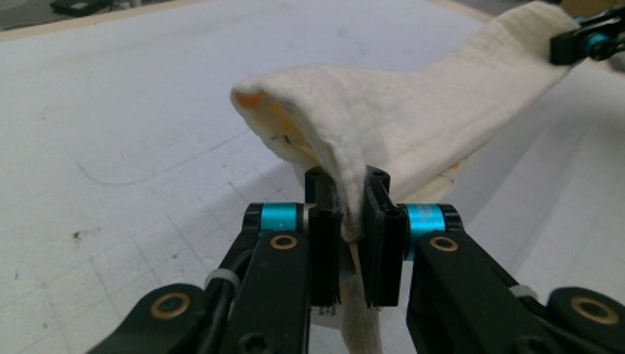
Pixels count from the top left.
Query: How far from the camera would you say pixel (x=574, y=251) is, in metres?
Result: 0.182 m, roughly.
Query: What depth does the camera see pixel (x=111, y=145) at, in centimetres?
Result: Estimated at 20.8 cm.
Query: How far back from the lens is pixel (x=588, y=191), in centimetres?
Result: Estimated at 21.6 cm.
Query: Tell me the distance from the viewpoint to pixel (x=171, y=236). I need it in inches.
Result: Roughly 6.6 in.
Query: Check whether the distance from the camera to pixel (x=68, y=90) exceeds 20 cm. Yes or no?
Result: Yes
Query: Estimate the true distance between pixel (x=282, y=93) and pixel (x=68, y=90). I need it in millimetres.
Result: The distance is about 227 mm.
